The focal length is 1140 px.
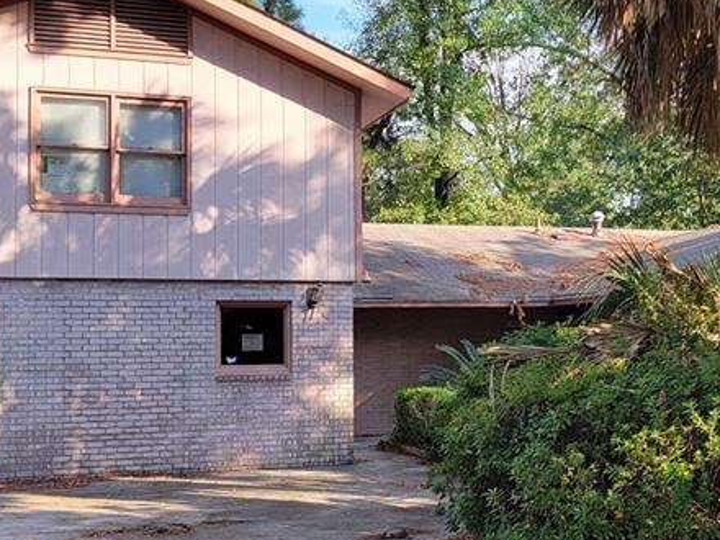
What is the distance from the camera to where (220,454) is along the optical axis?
50.2 feet

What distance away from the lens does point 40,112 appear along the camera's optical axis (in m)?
14.8

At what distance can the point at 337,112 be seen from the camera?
15928mm

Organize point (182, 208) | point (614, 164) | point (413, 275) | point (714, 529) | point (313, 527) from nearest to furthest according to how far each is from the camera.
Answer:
point (714, 529), point (313, 527), point (182, 208), point (413, 275), point (614, 164)

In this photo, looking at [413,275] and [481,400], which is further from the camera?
[413,275]

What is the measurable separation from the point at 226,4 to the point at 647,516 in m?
10.9

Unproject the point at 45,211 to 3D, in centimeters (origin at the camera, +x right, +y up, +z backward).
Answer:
(-395, 73, -1464)

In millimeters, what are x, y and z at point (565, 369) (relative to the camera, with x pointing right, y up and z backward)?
(1620, -779, -8873)

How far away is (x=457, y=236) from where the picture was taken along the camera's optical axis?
2443 cm

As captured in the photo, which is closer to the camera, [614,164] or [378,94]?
[378,94]

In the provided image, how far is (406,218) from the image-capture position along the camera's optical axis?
3169 cm

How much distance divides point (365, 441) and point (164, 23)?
848 centimetres

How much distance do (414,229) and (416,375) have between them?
454 cm

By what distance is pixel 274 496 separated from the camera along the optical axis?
41.7 ft

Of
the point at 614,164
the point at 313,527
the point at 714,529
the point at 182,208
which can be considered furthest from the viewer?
the point at 614,164

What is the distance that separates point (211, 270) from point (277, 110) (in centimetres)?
238

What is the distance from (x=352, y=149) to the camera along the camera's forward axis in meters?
16.0

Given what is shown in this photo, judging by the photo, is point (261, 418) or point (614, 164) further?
point (614, 164)

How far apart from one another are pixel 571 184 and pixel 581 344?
2855 cm

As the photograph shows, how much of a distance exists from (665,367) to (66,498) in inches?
329

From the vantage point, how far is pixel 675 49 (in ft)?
29.6

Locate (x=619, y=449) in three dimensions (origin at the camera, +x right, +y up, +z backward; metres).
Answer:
(1.35, -0.93, -5.85)

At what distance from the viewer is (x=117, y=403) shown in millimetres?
14917
